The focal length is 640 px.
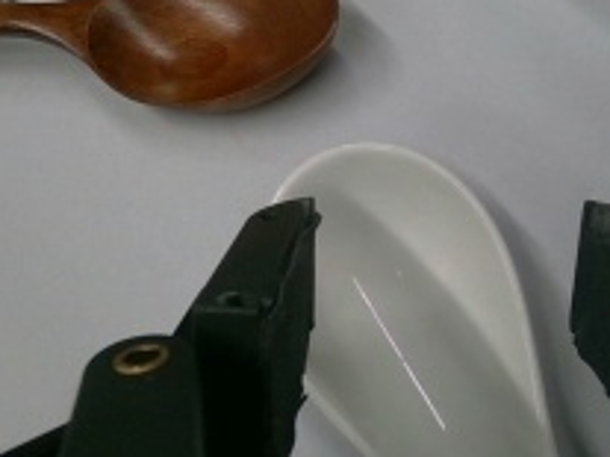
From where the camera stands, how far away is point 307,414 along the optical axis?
0.119 metres

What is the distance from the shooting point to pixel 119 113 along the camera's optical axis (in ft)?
0.541

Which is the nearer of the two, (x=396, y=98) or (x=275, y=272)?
(x=275, y=272)

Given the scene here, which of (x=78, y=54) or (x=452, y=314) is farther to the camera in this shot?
(x=78, y=54)

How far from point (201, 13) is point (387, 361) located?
9.2cm

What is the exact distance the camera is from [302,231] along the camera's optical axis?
0.087 metres

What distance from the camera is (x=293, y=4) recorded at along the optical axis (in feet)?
0.463

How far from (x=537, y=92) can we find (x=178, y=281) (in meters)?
0.086

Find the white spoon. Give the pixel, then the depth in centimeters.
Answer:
(422, 334), 10.3 centimeters

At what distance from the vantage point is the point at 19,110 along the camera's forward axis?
0.579ft

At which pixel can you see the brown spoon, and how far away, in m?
(201, 30), 0.149 m

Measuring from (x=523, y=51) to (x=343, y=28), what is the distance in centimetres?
4.4

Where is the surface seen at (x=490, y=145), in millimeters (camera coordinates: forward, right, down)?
(129, 39, -17)

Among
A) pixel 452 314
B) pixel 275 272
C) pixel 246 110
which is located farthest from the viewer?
pixel 246 110

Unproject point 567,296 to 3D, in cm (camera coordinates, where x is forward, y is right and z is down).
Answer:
(11.2, 4.8, 1.2)

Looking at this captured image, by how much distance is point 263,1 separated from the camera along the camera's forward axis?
145mm

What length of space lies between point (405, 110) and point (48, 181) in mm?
88

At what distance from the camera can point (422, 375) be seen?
11.5 centimetres

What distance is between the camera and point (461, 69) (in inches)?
5.47
